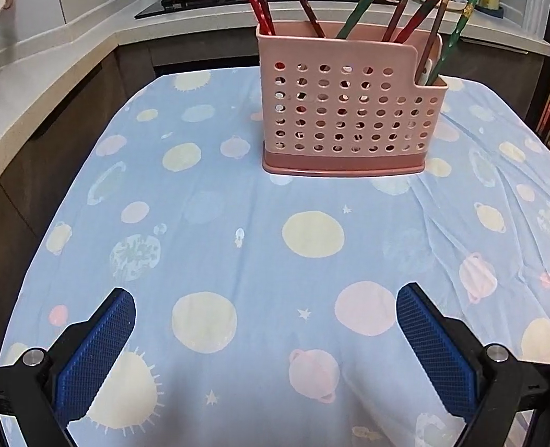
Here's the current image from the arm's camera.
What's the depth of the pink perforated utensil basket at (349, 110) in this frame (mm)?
272 millimetres
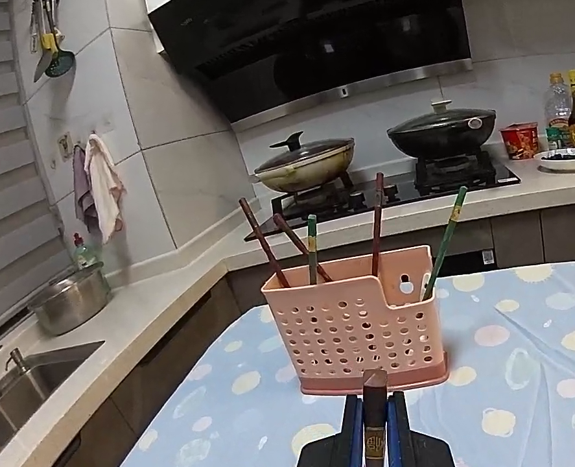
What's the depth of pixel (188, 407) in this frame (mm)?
530 millimetres
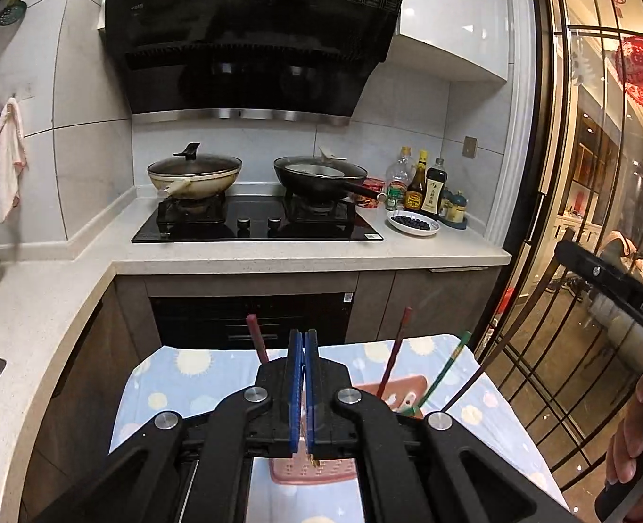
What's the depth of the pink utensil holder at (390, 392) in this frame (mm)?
323 millimetres
